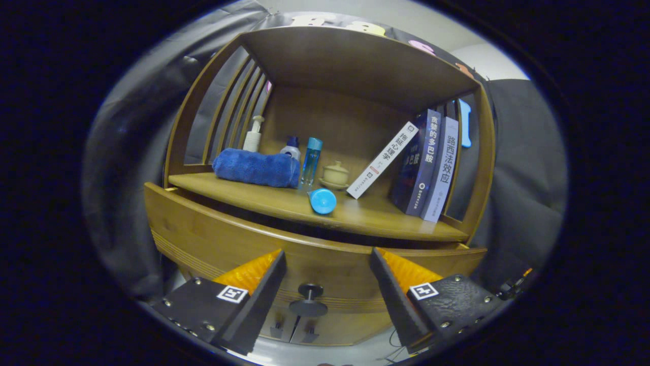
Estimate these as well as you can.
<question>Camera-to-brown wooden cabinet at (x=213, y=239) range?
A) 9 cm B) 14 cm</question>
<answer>B</answer>
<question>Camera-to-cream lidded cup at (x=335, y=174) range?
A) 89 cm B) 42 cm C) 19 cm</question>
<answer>B</answer>
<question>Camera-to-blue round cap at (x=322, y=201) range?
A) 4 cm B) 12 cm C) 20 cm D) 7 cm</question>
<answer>C</answer>
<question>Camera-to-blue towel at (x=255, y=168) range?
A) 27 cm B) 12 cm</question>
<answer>A</answer>
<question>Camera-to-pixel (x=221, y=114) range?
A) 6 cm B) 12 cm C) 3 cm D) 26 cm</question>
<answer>D</answer>
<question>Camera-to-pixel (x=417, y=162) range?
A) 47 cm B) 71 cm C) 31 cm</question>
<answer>C</answer>
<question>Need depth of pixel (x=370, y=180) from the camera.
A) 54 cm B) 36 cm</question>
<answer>B</answer>
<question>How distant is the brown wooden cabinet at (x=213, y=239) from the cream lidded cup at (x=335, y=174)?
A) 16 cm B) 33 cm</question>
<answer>B</answer>
